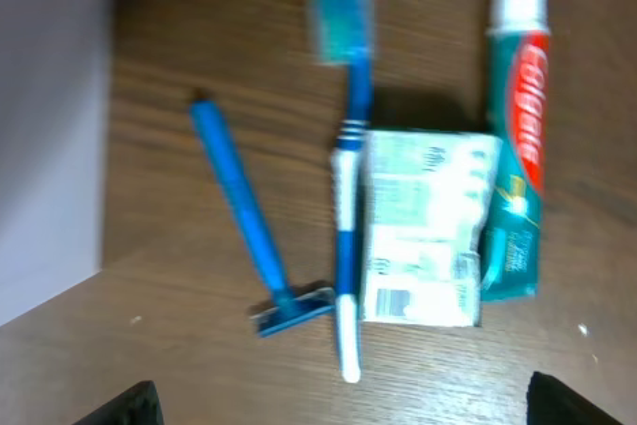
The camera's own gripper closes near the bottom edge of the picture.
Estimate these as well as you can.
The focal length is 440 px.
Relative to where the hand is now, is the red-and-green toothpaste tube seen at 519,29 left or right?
Going by the photo, right.
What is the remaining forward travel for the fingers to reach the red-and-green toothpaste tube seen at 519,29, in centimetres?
Estimated 13.4 cm.
